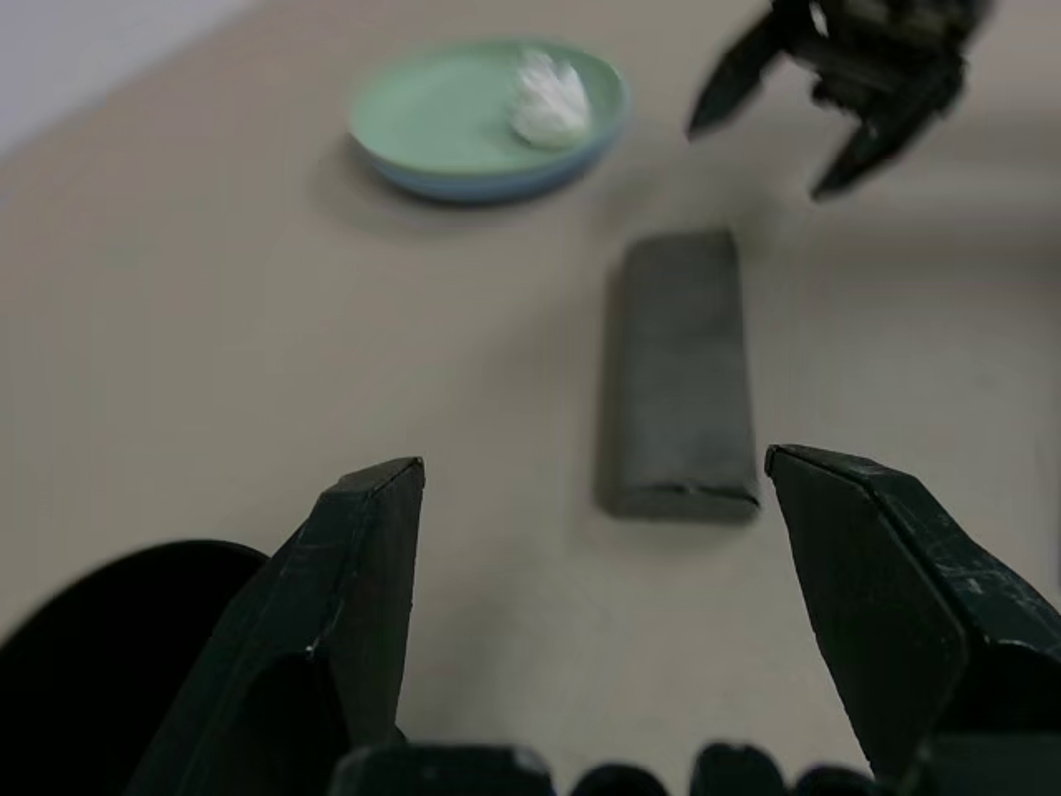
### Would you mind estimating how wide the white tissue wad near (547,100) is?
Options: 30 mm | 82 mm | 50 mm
50 mm

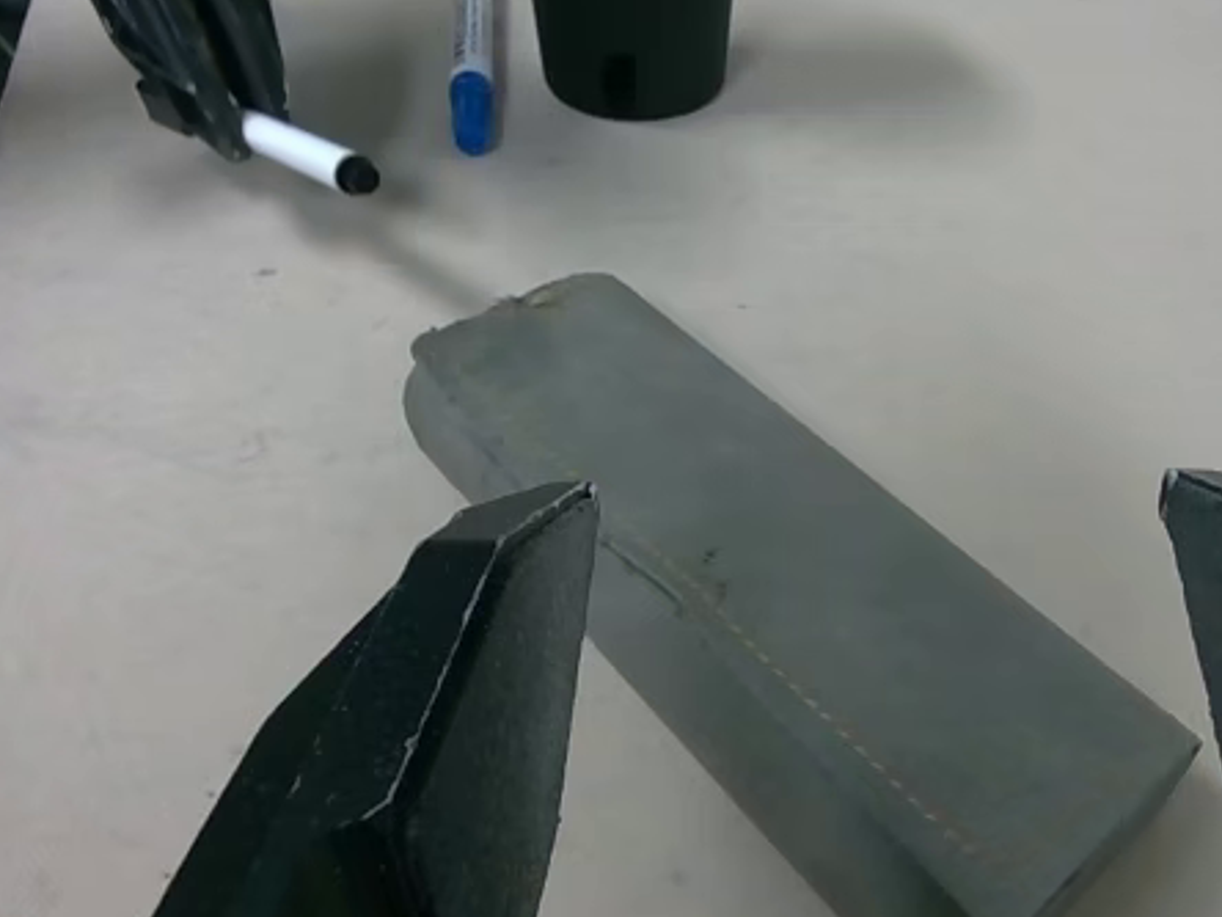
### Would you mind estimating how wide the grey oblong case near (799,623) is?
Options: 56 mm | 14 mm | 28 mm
56 mm

